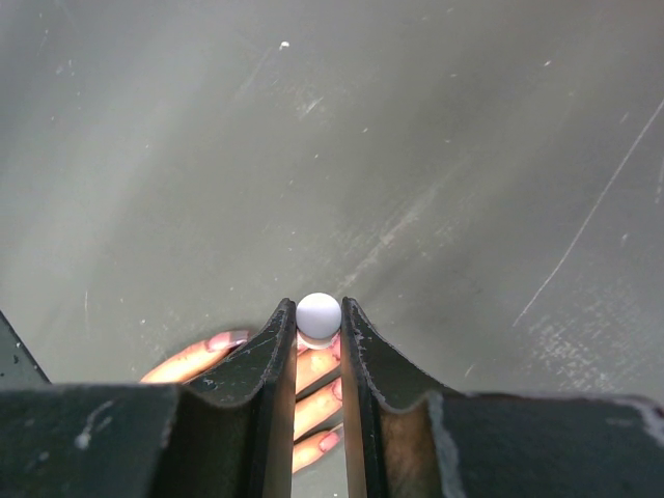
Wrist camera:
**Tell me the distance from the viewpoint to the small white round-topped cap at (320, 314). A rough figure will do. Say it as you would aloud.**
Thirteen centimetres

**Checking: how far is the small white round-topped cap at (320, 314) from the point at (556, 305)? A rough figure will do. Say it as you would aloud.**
Eleven centimetres

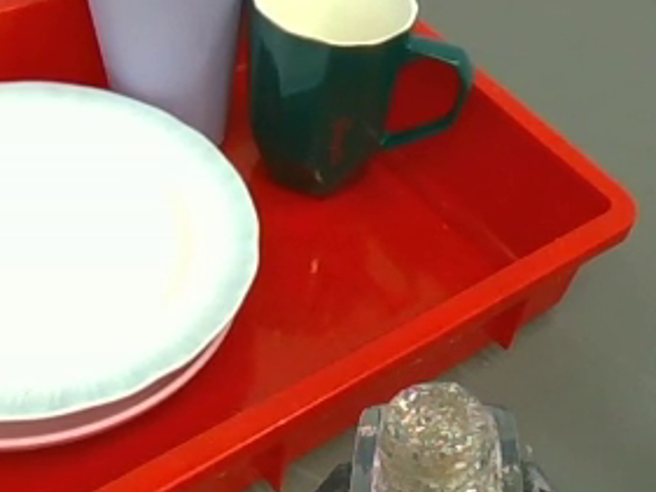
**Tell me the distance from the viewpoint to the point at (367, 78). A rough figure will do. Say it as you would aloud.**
Forty-seven centimetres

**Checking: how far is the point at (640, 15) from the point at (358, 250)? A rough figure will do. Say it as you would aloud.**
Thirty-eight centimetres

